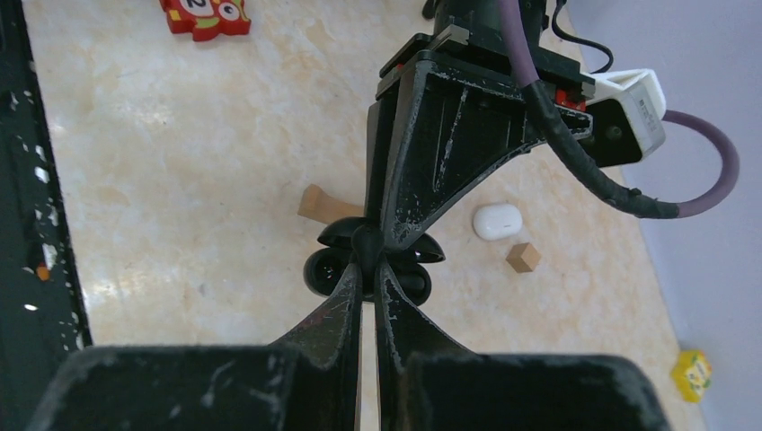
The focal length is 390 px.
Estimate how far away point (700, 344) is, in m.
0.596
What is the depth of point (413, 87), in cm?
16.4
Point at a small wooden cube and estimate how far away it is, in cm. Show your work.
Pixel: (525, 256)
Opposite edges: (513, 246), (534, 267)
Size in the image = √((534 - 513)² + (267 - 246)²) = 30 px
Real size ≈ 3.4 cm
Depth = focal length × real size / size in the image = 390 × 3.4 / 30 = 44.2 cm
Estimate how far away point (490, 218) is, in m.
0.444
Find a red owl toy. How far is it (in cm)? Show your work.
Pixel: (205, 18)
Opposite edges: (167, 20), (250, 20)
Size in the image = 250 - 167 = 83 px
Real size ≈ 7.1 cm
Depth = focal length × real size / size in the image = 390 × 7.1 / 83 = 33.4 cm
